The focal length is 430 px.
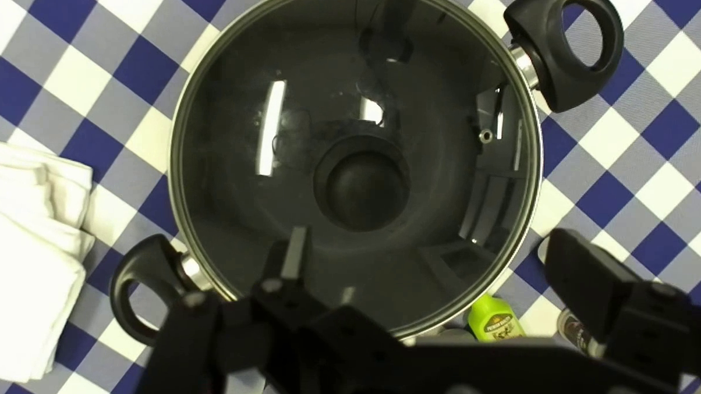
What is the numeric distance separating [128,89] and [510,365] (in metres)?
0.385

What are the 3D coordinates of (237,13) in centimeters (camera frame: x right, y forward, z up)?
(-9.7, 36.3, 15.7)

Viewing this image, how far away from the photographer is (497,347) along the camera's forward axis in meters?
0.097

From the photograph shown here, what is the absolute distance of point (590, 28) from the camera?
0.383 meters

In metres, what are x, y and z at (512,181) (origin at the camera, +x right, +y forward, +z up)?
(0.113, 0.301, 0.011)

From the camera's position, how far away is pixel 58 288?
36.2 cm

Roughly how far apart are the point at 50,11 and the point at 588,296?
437mm

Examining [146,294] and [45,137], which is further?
[146,294]

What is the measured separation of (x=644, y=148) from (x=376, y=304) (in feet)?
0.989

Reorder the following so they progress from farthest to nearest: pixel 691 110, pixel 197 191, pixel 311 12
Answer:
pixel 691 110 > pixel 197 191 > pixel 311 12

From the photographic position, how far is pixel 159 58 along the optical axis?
36.8 centimetres

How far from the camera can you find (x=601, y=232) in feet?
1.403

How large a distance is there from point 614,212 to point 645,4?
192 mm

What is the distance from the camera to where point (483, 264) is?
314 mm

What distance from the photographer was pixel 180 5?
360mm

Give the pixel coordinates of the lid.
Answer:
(236, 206)

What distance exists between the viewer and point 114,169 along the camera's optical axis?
38.7cm

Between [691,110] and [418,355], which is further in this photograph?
[691,110]
